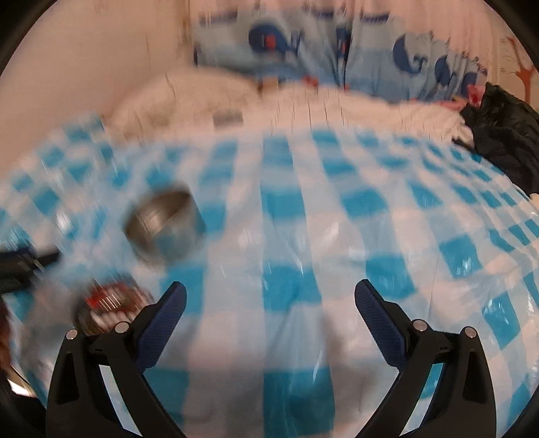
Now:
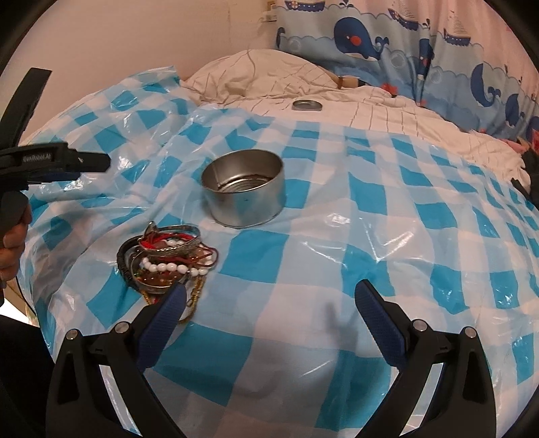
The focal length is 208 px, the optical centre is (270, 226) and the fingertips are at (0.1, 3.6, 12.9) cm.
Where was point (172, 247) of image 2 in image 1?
[112, 298]
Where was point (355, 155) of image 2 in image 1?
[270, 162]
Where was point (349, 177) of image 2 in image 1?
[260, 188]
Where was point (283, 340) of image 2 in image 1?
[215, 368]
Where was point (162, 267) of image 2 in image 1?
[108, 318]
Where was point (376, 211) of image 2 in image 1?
[293, 216]
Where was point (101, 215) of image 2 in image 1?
[54, 278]
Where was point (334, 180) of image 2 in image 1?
[247, 194]
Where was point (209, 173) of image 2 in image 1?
[132, 216]
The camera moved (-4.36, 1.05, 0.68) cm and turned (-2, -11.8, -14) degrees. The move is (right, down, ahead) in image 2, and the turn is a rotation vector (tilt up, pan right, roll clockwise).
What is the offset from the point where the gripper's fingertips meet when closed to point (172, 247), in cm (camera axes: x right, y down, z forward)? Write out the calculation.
In image 1: (112, 298)
Lens distortion: too large to triangulate
Depth ≈ 16.6 cm
Right of the camera ≈ -8.6 cm
Down from the camera ≈ 1.9 cm
From the fingertips = (right, down, depth) - fingertips = (-8.6, 1.9, 16.6) - (0.1, 3.6, 12.9) = (-8.7, -1.7, 3.7) cm
Would closing now pinch that exact spot? no
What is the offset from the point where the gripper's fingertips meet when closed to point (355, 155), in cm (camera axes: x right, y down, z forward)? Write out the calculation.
In image 1: (270, 162)
Lens distortion: too large to triangulate
Depth ≈ 28.2 cm
Right of the camera ≈ 12.8 cm
Down from the camera ≈ -10.6 cm
From the fingertips = (right, down, depth) - fingertips = (12.8, -10.6, 28.2) - (0.1, 3.6, 12.9) = (12.7, -14.2, 15.3) cm
Would closing now pinch that exact spot? no
